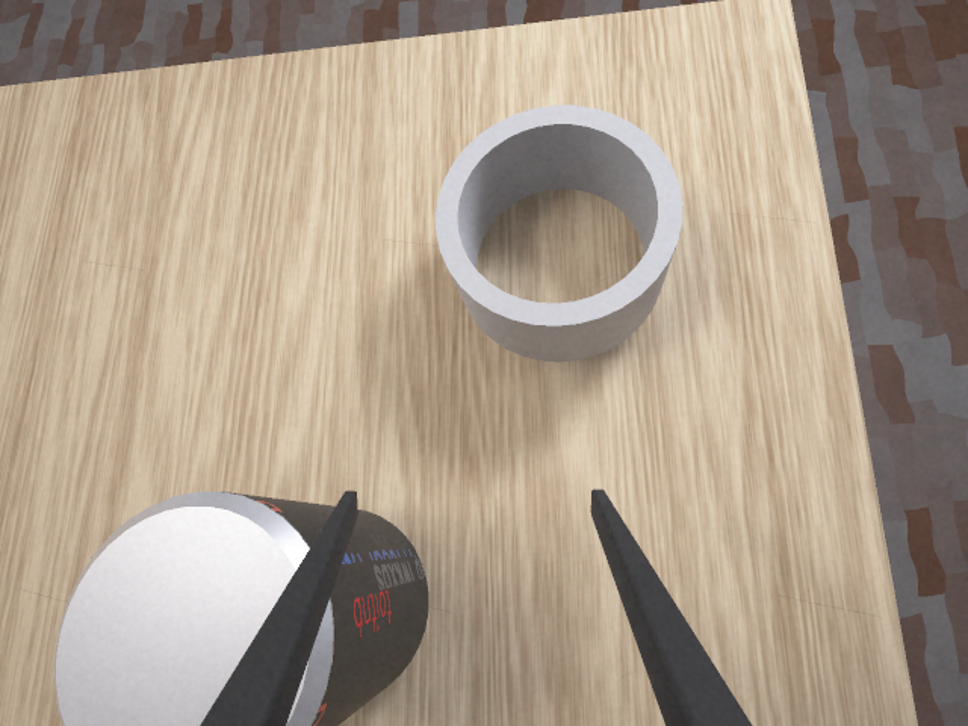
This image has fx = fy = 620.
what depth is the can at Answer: Approx. 151 millimetres
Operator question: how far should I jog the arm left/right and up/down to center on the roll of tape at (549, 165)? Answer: Right 34 millimetres, up 92 millimetres
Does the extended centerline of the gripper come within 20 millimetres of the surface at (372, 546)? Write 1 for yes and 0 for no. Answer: 0
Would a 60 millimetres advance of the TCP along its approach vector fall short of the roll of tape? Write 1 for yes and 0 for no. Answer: 1
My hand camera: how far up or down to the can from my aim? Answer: Down 14 millimetres
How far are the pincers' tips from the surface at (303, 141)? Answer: Approx. 232 millimetres
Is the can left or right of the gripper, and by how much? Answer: Left 64 millimetres
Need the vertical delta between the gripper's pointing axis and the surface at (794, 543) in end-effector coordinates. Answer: Down 48 millimetres
